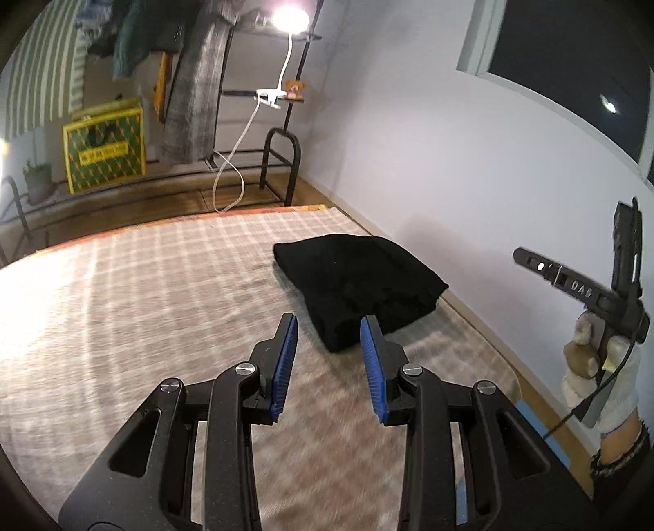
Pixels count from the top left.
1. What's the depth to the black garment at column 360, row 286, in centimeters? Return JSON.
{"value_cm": 36.0}
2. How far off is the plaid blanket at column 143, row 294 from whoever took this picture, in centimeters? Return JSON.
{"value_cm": 28.8}
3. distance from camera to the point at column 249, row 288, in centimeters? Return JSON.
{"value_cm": 36.1}
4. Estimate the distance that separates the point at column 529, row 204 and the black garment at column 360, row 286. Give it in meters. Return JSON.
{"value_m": 0.774}
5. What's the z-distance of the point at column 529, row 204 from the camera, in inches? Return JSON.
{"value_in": 26.0}
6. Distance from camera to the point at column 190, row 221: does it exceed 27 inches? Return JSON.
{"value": false}
